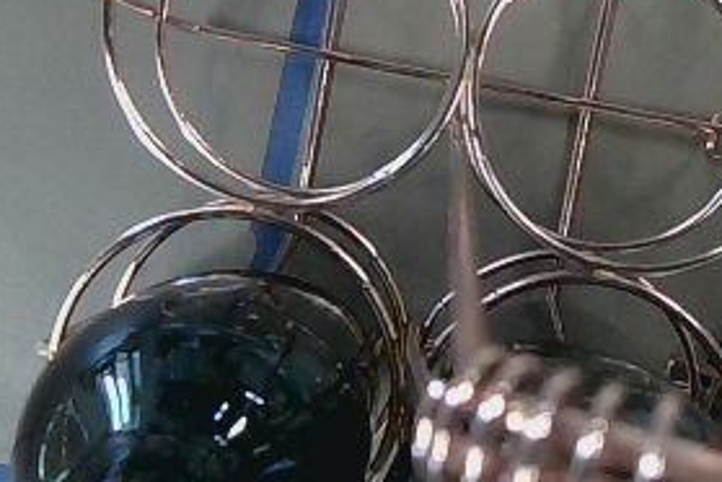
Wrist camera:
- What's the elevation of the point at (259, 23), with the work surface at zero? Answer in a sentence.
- The point at (259, 23) is 0 mm above the work surface.
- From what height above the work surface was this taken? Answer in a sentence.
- The camera is 401 mm above the work surface.
